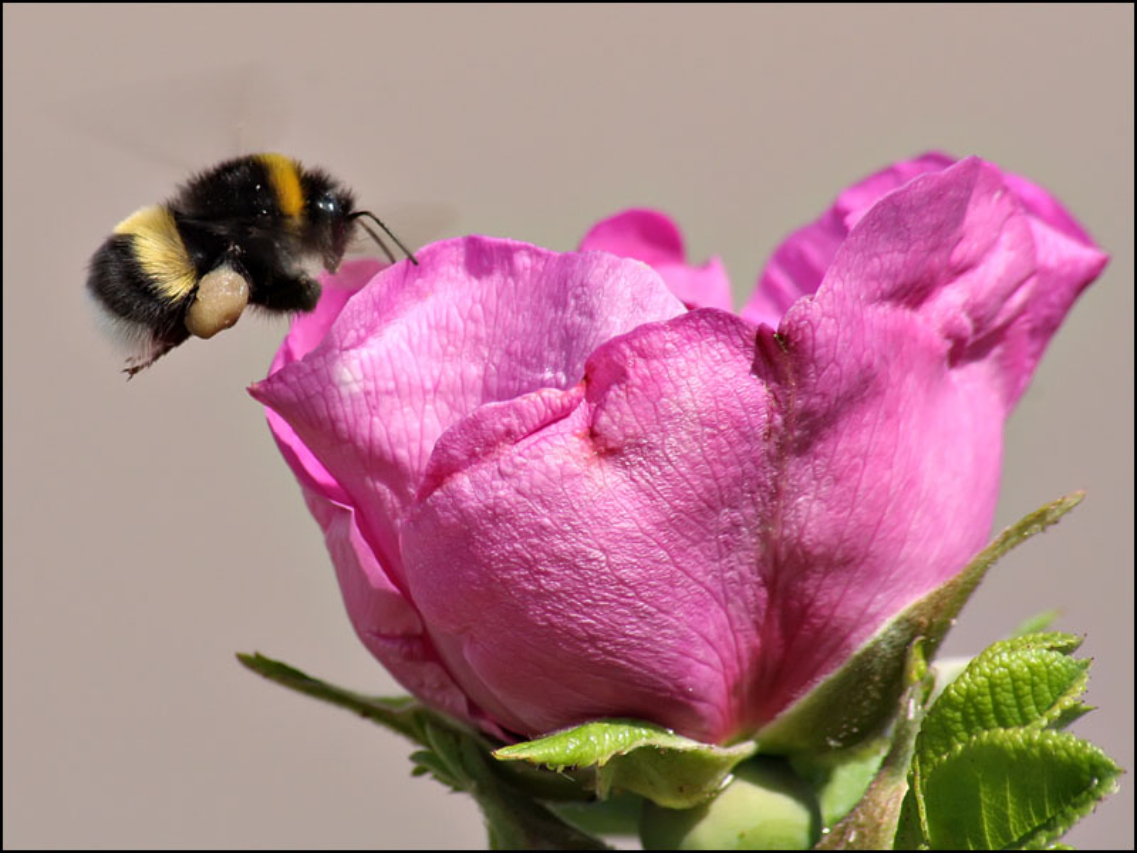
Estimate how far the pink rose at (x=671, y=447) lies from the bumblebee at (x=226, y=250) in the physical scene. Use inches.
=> 1.5 inches.
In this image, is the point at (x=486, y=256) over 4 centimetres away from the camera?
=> Yes.
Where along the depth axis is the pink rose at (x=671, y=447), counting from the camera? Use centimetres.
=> 10.0 centimetres.
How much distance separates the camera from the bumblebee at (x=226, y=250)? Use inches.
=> 4.9 inches.
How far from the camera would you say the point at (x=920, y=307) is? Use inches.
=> 4.2 inches.
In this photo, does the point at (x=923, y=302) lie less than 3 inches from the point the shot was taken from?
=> No.
